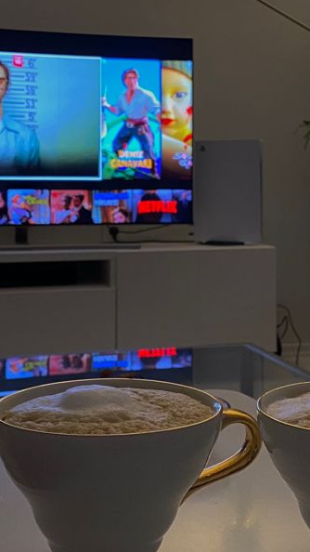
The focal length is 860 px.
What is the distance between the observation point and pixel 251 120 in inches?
143

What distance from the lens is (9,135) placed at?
10.2ft

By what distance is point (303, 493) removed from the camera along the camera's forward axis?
21.4 inches

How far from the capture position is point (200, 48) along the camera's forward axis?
3542mm

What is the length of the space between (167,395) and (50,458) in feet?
0.39

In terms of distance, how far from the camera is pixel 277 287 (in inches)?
144

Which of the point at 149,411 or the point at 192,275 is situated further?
the point at 192,275

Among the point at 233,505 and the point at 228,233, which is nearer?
the point at 233,505

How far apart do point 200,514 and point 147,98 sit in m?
2.68

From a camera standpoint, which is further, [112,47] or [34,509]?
[112,47]

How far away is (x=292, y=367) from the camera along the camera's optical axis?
1.57 meters

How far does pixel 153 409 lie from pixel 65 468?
8 centimetres

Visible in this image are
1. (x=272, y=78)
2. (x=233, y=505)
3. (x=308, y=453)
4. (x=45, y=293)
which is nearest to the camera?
(x=308, y=453)

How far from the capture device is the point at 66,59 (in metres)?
3.13

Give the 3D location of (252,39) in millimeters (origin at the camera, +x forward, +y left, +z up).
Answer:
(3590, -419, 1012)

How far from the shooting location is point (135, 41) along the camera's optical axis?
125 inches

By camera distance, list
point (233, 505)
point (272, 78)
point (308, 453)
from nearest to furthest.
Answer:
1. point (308, 453)
2. point (233, 505)
3. point (272, 78)

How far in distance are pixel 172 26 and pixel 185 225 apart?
83 centimetres

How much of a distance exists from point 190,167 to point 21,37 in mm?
800

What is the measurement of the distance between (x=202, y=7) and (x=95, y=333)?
57.8 inches

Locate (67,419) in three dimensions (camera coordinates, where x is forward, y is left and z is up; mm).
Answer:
(537, 53, -86)

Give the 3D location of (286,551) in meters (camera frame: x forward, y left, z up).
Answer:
(0.61, -0.09, -0.19)

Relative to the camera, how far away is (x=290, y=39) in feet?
11.9
